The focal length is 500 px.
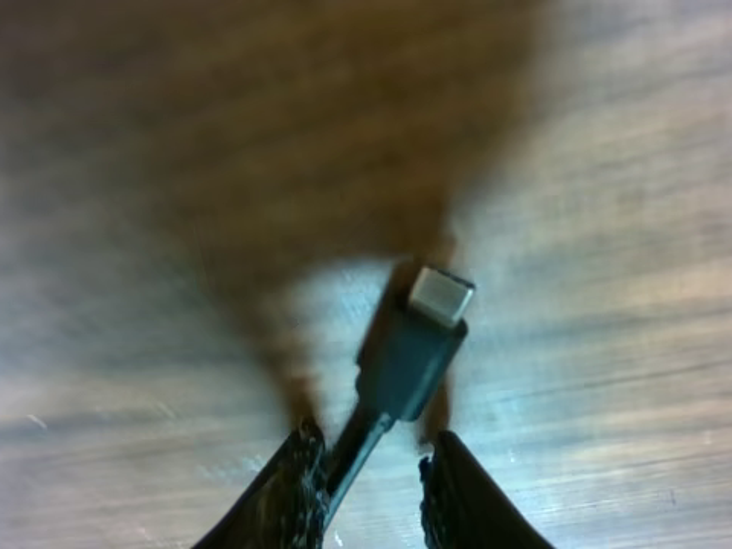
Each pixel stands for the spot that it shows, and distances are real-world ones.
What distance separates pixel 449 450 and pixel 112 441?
0.214 ft

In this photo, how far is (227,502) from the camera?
110 mm

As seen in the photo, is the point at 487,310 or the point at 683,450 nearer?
the point at 487,310

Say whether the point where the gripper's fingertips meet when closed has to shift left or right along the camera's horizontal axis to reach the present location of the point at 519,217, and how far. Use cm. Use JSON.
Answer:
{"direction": "right", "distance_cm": 1.9}

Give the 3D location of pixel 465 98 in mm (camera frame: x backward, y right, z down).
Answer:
(-62, 13, -22)

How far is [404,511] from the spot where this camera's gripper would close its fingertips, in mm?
28

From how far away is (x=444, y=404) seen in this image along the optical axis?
9.4 centimetres

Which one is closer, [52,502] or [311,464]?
[311,464]

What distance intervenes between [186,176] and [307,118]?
18 mm

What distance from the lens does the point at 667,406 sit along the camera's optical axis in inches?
3.76

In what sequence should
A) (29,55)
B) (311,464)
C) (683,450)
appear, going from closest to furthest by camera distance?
1. (29,55)
2. (311,464)
3. (683,450)

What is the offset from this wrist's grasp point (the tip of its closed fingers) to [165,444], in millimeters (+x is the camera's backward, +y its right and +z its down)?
(-4, -43, -1)

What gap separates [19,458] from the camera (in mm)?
100

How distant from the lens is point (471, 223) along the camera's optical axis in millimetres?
72

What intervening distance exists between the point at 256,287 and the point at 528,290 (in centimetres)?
4.3

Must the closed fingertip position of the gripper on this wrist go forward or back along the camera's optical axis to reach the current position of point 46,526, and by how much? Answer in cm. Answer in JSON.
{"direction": "forward", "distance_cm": 2.0}

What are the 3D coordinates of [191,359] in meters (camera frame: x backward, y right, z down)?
(-0.086, -0.030, 0.014)

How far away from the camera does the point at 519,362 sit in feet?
0.29

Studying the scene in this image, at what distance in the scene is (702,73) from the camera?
0.197ft

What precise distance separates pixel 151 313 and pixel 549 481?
0.295 feet

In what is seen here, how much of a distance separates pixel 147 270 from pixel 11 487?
6.8 centimetres

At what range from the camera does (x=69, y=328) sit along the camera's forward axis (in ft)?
0.27

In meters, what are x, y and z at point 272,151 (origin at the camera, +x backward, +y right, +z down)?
(-0.065, -0.012, -0.016)

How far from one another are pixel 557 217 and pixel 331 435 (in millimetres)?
59

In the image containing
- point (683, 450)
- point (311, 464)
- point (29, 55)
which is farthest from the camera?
point (683, 450)

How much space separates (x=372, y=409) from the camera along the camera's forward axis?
3.65 inches

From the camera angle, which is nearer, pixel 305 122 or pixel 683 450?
pixel 305 122
